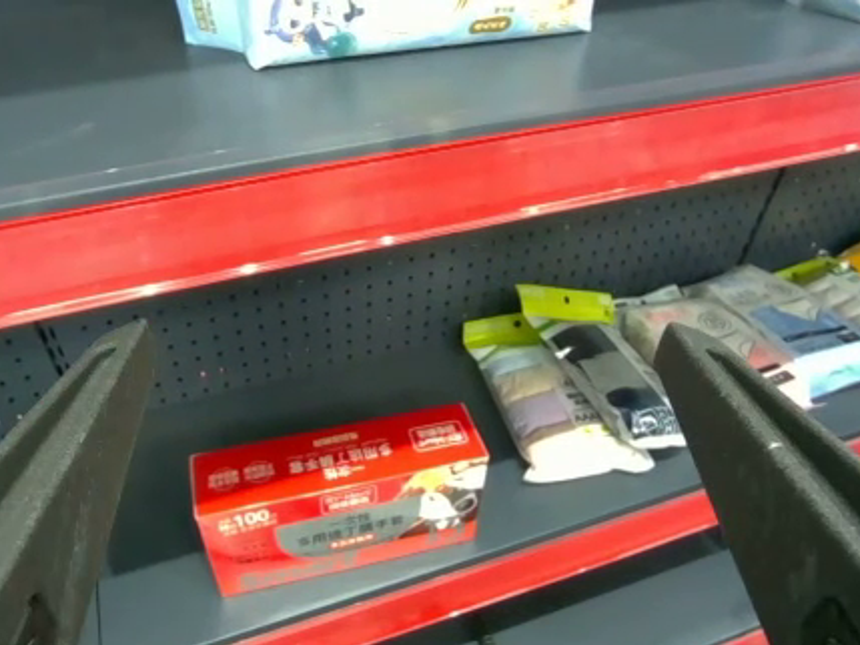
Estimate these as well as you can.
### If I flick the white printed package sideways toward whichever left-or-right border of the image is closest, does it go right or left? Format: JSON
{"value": "left"}

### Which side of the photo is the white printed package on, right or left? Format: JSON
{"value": "left"}

